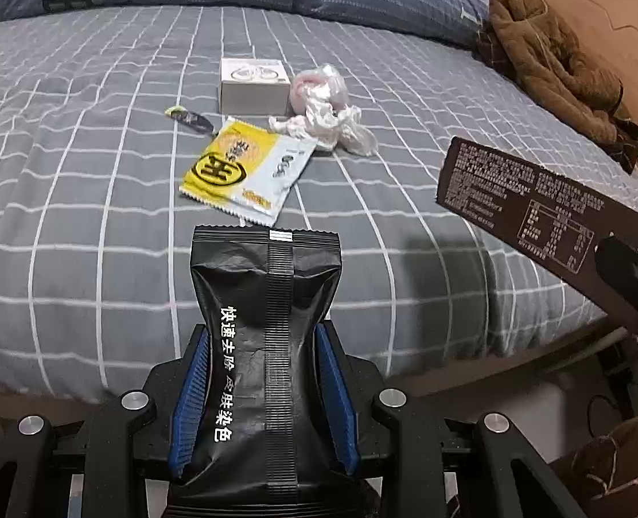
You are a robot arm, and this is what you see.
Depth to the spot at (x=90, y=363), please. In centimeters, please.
about 17.6 centimeters
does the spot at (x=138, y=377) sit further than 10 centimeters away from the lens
yes
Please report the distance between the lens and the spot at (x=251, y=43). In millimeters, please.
about 516 millimeters
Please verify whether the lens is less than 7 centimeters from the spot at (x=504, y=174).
no
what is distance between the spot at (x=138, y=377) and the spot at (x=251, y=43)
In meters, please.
about 0.553 meters
